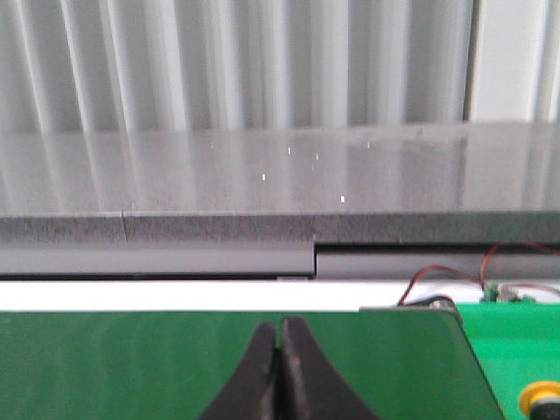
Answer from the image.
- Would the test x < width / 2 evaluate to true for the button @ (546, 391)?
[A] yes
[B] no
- B
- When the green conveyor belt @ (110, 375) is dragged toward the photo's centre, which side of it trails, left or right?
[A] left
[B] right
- A
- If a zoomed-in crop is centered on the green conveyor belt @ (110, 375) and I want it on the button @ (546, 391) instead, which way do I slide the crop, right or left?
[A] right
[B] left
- A
